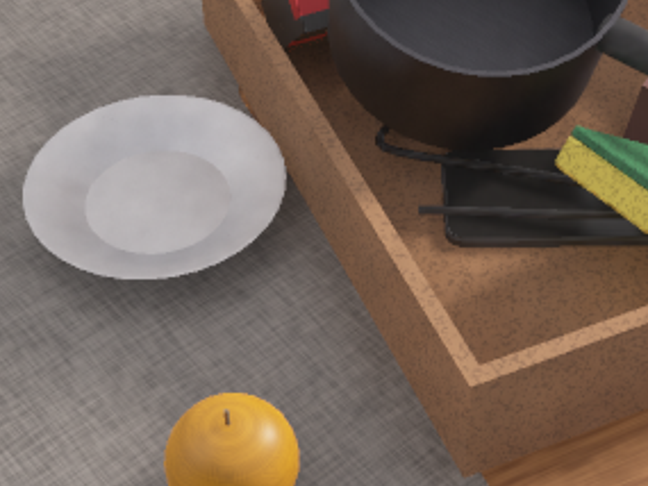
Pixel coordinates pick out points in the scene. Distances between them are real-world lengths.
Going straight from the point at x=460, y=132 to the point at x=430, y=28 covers 3.3 inches.
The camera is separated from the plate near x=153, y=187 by 35.3 inches.
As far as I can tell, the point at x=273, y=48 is 34.4 inches from the camera.
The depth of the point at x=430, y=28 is 34.9 inches.
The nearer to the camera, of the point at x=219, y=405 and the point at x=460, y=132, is the point at x=219, y=405.
